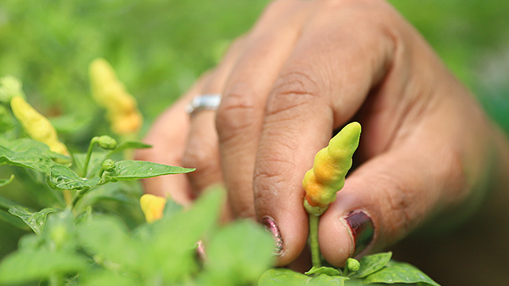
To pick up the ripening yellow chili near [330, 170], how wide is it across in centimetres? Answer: 0.9
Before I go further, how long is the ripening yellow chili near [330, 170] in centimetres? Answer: 2.7
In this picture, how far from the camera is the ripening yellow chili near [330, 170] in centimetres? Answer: 22.1
